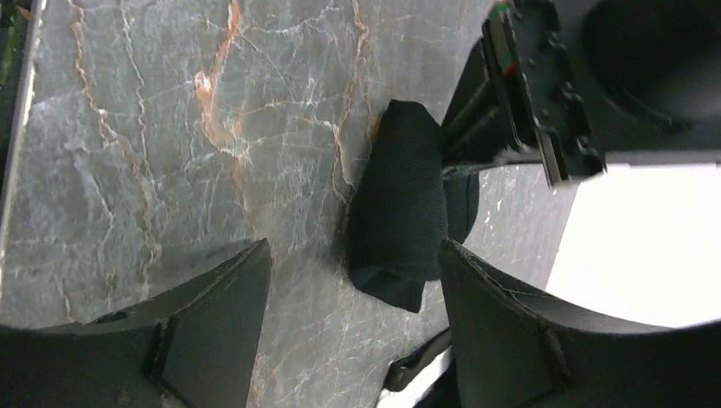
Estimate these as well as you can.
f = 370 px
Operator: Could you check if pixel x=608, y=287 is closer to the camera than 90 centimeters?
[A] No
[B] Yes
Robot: [B] Yes
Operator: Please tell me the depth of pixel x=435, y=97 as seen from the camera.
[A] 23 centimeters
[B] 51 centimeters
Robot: [A] 23 centimeters
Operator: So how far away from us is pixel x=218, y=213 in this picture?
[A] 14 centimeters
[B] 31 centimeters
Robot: [A] 14 centimeters
